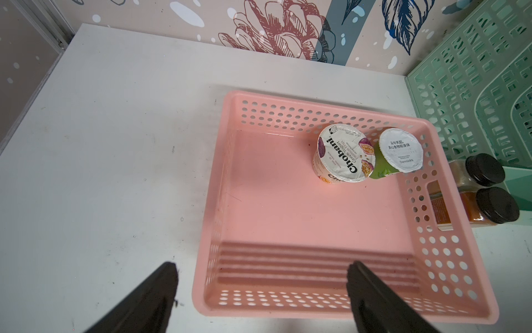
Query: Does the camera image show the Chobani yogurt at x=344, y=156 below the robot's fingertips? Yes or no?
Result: no
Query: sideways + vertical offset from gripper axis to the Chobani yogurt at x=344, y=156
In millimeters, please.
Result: right by 125 millimeters, down by 34 millimeters
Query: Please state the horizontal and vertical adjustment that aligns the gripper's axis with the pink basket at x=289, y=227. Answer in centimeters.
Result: right by 4.1 centimeters, down by 12.8 centimeters
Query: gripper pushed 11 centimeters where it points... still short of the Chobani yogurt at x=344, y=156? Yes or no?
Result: yes
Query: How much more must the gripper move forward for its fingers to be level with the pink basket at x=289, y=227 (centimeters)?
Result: 15.6 centimeters
